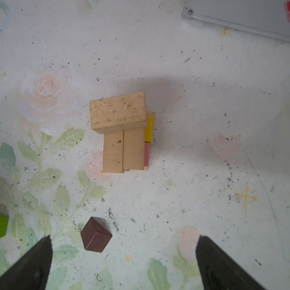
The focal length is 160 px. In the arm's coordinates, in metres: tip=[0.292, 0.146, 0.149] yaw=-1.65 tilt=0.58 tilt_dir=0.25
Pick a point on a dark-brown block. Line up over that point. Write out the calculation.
Dark-brown block: pixel (96, 234)
Going straight down, the gripper lands at: (142, 198)
Offset right in the picture ≈ -0.061 m
Offset up in the picture ≈ -0.042 m
Picture right, in the arm's axes = (cos(yaw), sin(yaw)) = (cos(-1.65), sin(-1.65)) = (-0.079, -0.997)
Picture up, in the arm's axes = (-sin(yaw), cos(yaw)) = (0.997, -0.079)
Move = offset right * picture right + offset up * picture up = -0.061 * (-0.079, -0.997) + (-0.042) * (0.997, -0.079) = (-0.037, 0.064) m
Goal = tip + move = (0.292, 0.146) + (-0.037, 0.064) = (0.255, 0.210) m
Length of the move = sqrt((-0.037)^2 + 0.064^2) = 0.074 m
Lined up already (within 0.02 m)? 0.074 >= 0.02, so no
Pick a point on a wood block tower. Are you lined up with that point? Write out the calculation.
Wood block tower: pixel (123, 134)
Going straight down, the gripper lands at: (142, 198)
Offset right in the picture ≈ -0.019 m
Offset up in the picture ≈ 0.078 m
Picture right, in the arm's axes = (cos(yaw), sin(yaw)) = (cos(-1.65), sin(-1.65)) = (-0.079, -0.997)
Picture up, in the arm's axes = (-sin(yaw), cos(yaw)) = (0.997, -0.079)
Move = offset right * picture right + offset up * picture up = -0.019 * (-0.079, -0.997) + 0.078 * (0.997, -0.079) = (0.079, 0.013) m
Goal = tip + move = (0.292, 0.146) + (0.079, 0.013) = (0.371, 0.159) m
Length of the move = sqrt(0.079^2 + 0.013^2) = 0.080 m
Lined up (within 0.02 m)? 0.080 >= 0.02, so no
